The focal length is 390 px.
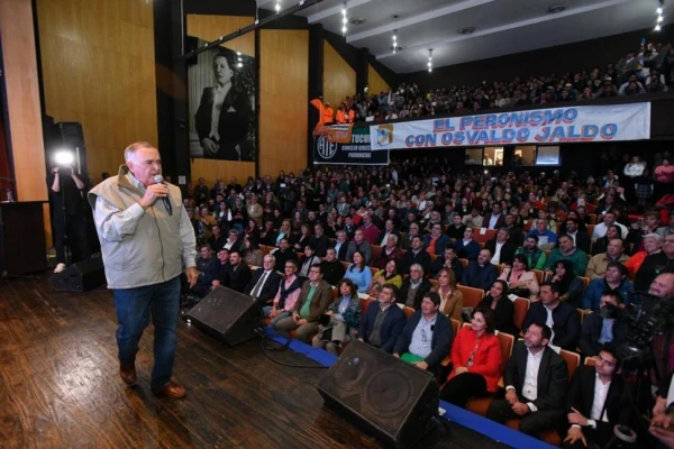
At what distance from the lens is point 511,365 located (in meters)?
2.42

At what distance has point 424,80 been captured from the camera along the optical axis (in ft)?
44.7

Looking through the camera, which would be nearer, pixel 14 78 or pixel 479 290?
pixel 479 290

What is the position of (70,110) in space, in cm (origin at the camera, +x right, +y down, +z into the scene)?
(-469, -200, 679)

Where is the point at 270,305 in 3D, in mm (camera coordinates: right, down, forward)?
(-686, 836, 3969)

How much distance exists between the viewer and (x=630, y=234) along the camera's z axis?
452 cm

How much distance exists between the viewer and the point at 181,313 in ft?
11.0

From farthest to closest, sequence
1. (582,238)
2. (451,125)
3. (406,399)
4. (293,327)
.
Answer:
(451,125), (582,238), (293,327), (406,399)

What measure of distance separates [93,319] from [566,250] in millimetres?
4560

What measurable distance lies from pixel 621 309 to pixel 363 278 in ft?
8.88

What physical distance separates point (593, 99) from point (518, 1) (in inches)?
171

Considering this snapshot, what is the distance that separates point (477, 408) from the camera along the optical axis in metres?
2.35

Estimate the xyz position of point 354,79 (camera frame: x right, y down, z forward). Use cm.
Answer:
(59, -489, 1300)

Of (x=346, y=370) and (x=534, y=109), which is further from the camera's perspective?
(x=534, y=109)

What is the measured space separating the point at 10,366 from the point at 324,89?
11.0 meters

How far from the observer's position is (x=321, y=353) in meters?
2.64

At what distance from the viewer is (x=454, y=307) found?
330 cm

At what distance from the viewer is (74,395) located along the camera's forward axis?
6.67 feet

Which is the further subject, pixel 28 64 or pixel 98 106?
pixel 98 106

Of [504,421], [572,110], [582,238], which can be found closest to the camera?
[504,421]

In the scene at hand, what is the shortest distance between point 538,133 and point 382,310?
17.8 feet

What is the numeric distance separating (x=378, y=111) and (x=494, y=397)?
9.35 metres

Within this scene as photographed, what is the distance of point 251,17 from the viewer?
9.98 meters
